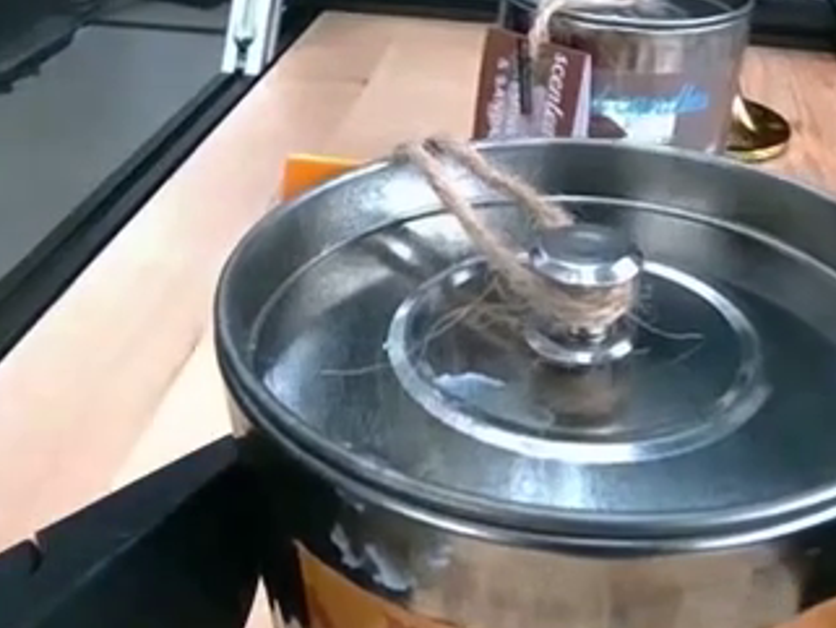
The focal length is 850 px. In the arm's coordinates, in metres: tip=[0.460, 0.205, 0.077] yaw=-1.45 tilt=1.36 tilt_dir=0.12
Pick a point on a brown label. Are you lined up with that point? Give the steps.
Brown label: pixel (558, 92)
Going straight down, the gripper lands at: (582, 458)
Gap right in the image ≈ 0.004 m
Gap up in the image ≈ 0.140 m
Image right, in the arm's axes = (cos(yaw), sin(yaw)) = (cos(-1.45), sin(-1.45)) = (0.121, -0.993)
Image up, in the arm's axes = (-sin(yaw), cos(yaw)) = (0.993, 0.121)
Move = gap right × image right + gap up × image up = 0.004 × (0.121, -0.993) + 0.140 × (0.993, 0.121) = (0.140, 0.013) m
Target = tip + move = (0.460, 0.205) + (0.140, 0.013) = (0.600, 0.218) m
Length of the move = √(0.140² + 0.013²) = 0.141 m
Lined up (within 0.02 m)? 0.141 ≥ 0.02, so no
